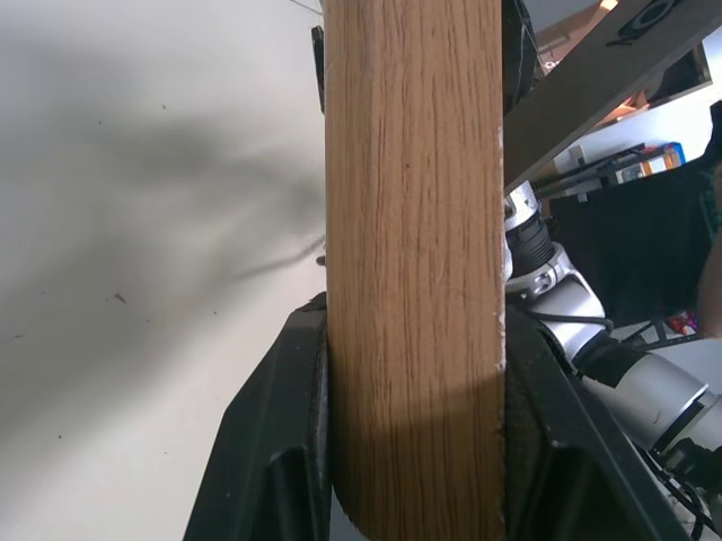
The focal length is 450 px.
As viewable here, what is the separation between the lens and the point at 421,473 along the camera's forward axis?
0.07 metres

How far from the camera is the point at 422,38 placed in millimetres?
72

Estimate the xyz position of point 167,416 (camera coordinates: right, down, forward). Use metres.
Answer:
(-0.091, 0.068, 0.210)

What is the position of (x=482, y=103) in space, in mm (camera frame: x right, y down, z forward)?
(20, -28, 72)

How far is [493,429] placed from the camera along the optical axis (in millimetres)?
67

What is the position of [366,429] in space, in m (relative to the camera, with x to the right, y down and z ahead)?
(0.001, 0.024, 0.069)

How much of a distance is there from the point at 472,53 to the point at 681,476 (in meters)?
0.34

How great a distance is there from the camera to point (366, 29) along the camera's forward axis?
0.07m

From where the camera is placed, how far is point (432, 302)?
2.71 inches

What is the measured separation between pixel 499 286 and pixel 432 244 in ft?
0.04

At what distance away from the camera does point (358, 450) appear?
70mm

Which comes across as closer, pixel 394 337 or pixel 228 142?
pixel 394 337

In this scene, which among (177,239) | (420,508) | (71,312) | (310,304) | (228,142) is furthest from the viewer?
(228,142)

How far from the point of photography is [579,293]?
13.94 inches

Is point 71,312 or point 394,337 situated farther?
point 71,312

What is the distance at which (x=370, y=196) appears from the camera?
71mm

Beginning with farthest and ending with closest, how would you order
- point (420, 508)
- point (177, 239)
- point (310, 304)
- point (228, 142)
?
point (228, 142) > point (177, 239) > point (310, 304) > point (420, 508)

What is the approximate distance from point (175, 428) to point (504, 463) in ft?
0.61

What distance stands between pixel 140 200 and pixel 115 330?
0.244 ft

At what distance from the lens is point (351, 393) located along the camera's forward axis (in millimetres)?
71

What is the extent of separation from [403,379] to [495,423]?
0.051ft

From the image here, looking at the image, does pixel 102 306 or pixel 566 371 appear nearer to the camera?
pixel 566 371

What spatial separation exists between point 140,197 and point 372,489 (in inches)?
8.58
